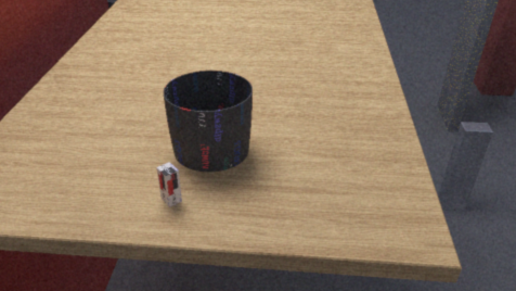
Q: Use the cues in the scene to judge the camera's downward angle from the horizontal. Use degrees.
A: 33 degrees.
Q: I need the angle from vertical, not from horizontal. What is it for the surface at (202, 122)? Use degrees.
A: 1 degree.
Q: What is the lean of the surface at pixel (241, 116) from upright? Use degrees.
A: 2 degrees.
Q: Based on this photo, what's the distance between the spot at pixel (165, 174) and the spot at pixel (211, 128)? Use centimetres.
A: 10.0 cm.
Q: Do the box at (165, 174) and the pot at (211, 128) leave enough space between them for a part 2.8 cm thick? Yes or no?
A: Yes.
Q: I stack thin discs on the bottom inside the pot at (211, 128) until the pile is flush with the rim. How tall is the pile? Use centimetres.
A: 10.4 cm.
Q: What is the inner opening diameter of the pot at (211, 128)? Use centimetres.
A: 13.3 cm.
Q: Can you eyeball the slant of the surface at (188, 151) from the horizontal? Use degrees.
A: 85 degrees.
